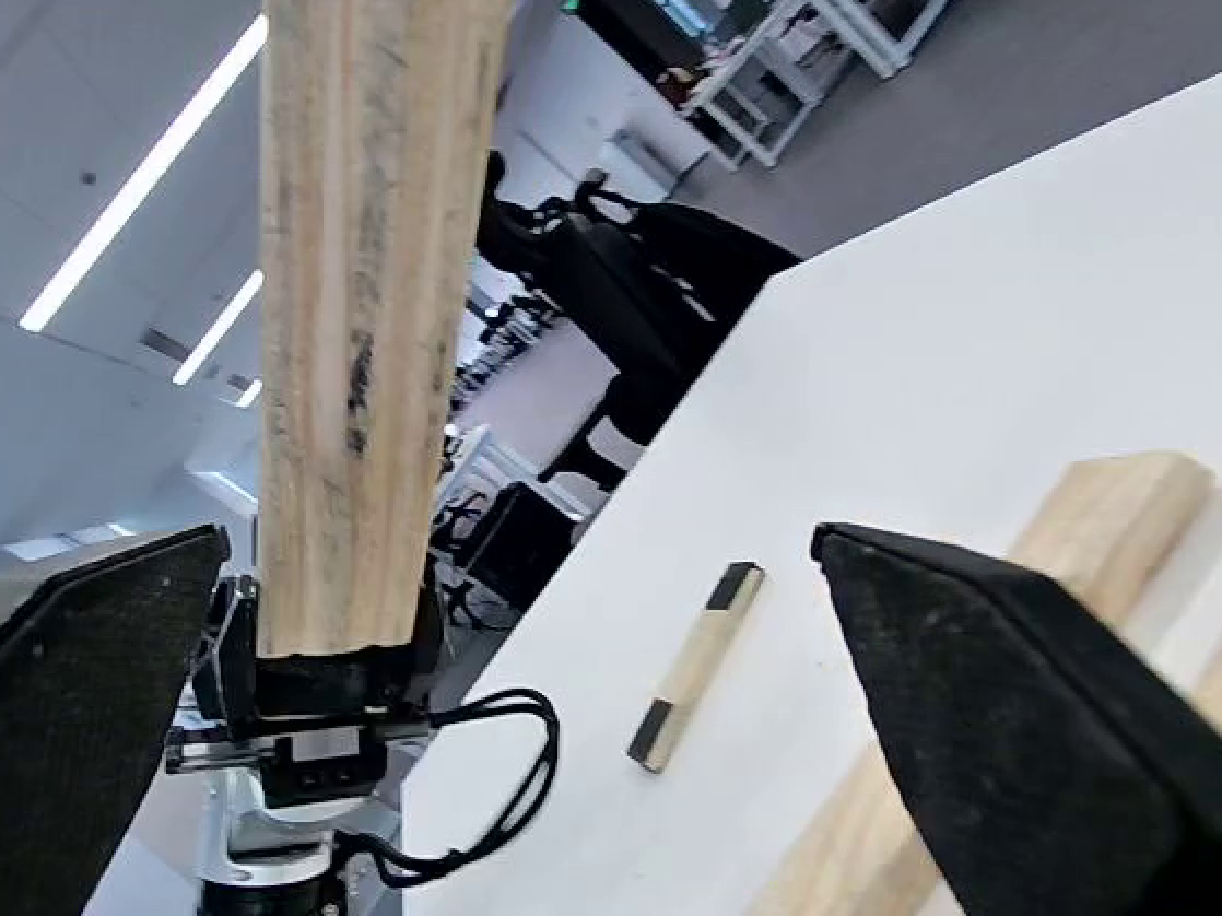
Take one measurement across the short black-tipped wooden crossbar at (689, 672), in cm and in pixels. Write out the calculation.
Actual size ≈ 13.9 cm
Edges: (640, 766), (749, 562)
Apparent size = sqrt((749 - 640)^2 + (766 - 562)^2) = 231 px
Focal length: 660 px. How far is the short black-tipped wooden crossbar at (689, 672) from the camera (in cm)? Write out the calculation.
Distance from the camera = focal length * actual size / apparent size = 660 * 13.9 / 231 = 39.7 cm
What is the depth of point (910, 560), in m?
0.075
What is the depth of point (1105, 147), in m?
0.388
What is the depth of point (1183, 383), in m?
0.254
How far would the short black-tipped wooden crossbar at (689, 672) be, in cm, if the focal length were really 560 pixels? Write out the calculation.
Distance from the camera = focal length * actual size / apparent size = 560 * 13.9 / 231 = 33.7 cm
